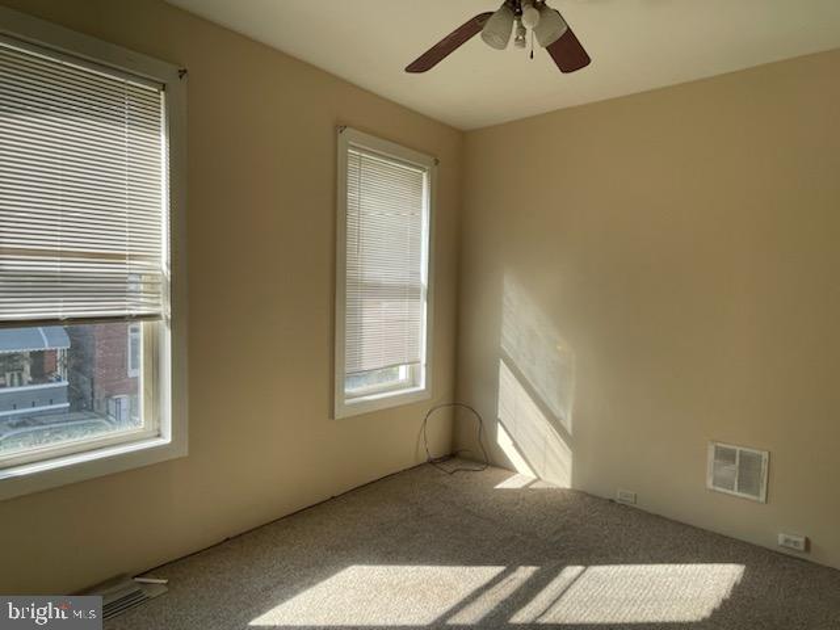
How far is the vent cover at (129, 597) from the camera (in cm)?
220.5
